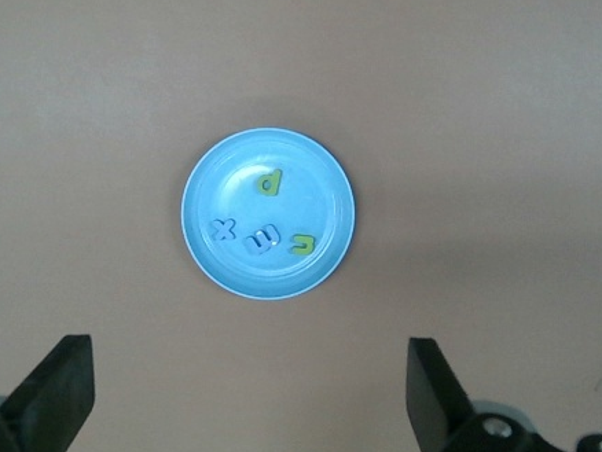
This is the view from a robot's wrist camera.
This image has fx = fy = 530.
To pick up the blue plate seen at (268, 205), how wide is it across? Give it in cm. 20 centimeters
